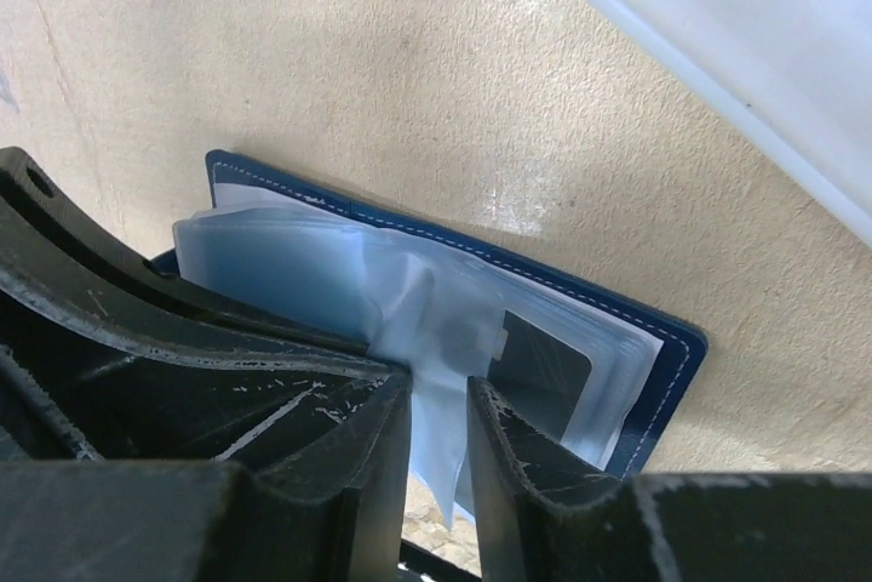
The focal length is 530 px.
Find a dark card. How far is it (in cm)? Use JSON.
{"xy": [543, 370], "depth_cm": 14.7}
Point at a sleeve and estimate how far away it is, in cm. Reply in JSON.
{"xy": [441, 329], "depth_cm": 15.6}
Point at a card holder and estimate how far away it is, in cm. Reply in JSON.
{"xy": [660, 388], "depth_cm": 13.4}
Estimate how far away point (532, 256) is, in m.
0.138
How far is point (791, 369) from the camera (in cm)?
11.9
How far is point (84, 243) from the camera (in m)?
0.118
